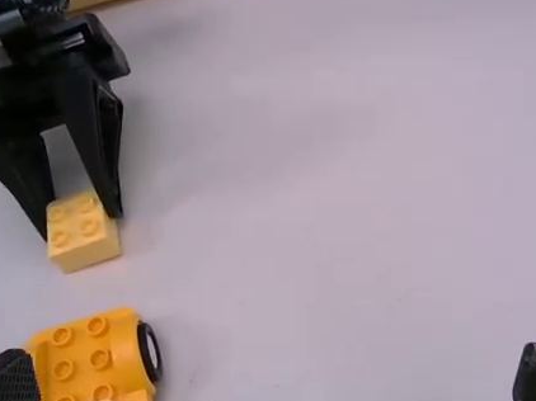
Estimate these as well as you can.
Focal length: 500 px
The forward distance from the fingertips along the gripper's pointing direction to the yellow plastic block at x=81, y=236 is 15.6 centimetres.
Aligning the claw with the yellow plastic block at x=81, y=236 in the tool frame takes 10.1 centimetres to the left and 6.3 centimetres down.
